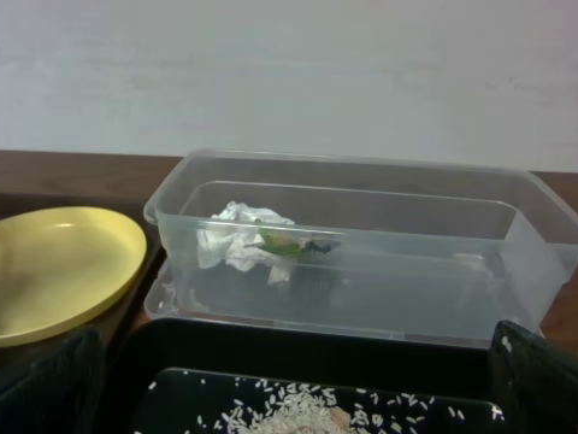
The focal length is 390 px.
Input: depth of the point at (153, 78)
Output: 551 mm.
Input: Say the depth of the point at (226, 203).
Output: 388 mm.
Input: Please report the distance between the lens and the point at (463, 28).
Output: 511 mm.
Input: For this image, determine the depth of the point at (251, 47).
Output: 527 mm.
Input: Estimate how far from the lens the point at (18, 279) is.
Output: 351 mm.
